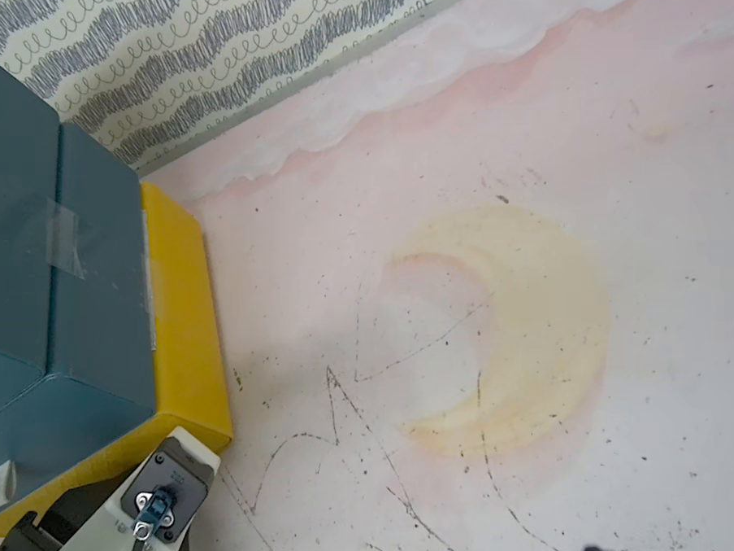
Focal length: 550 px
1. Relative to the camera, is the yellow lowest drawer at pixel (188, 305) nearer than pixel (449, 338)? Format: JSON
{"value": false}
2. Relative to the camera, is pixel (467, 129) nearer than pixel (704, 53)? Format: JSON
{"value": false}
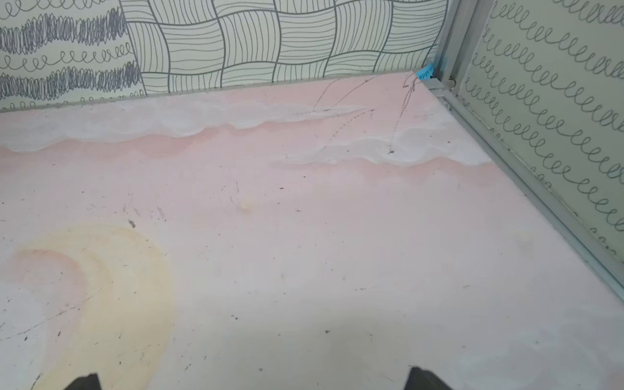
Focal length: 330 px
3. Relative to the camera, is pixel (186, 58) nearer than pixel (434, 151)? Format: JSON
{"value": false}
4. Relative to the camera, is pixel (311, 371) nearer than pixel (447, 57)? Format: JSON
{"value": true}
